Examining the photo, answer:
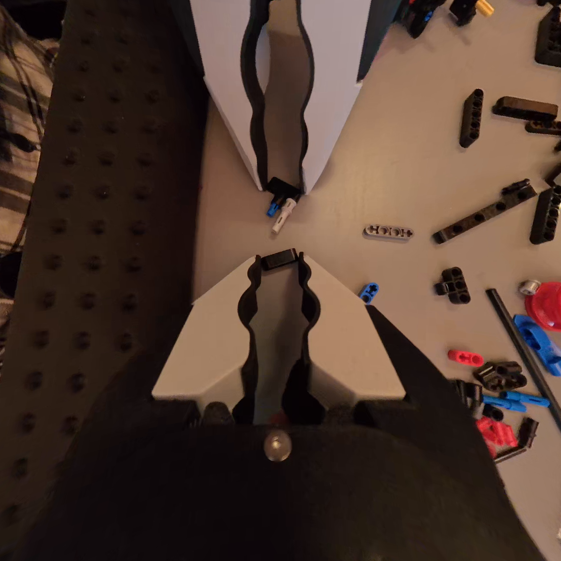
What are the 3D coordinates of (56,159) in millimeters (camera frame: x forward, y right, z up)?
(145, -137, 74)

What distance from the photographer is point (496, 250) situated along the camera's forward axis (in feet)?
0.513

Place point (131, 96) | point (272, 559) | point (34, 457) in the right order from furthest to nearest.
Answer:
point (131, 96) > point (34, 457) > point (272, 559)

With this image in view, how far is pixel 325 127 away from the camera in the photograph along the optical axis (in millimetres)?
115

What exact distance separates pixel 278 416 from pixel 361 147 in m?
0.186

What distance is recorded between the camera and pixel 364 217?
0.526ft

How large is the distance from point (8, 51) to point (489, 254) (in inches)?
14.33

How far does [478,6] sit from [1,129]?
0.328 m

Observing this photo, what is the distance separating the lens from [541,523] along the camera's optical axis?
0.134 meters

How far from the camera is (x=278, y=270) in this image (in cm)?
15.6

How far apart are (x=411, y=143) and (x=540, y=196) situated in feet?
0.302

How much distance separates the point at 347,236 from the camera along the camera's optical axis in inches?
6.25

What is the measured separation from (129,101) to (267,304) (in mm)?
155

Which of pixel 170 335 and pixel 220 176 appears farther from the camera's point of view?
pixel 220 176

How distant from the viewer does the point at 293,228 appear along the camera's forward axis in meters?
0.160

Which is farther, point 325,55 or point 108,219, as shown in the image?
point 108,219

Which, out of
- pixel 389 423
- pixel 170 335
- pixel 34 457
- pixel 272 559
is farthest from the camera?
pixel 34 457

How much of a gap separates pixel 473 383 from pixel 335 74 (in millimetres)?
178

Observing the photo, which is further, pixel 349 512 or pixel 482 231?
pixel 482 231

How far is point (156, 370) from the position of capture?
0.068 m

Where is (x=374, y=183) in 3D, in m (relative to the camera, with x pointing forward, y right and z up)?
(0.164, 0.064, 0.067)

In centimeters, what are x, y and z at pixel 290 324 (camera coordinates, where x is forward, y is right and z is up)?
(15.1, 0.6, -2.8)

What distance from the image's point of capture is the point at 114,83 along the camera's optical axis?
15.1 centimetres
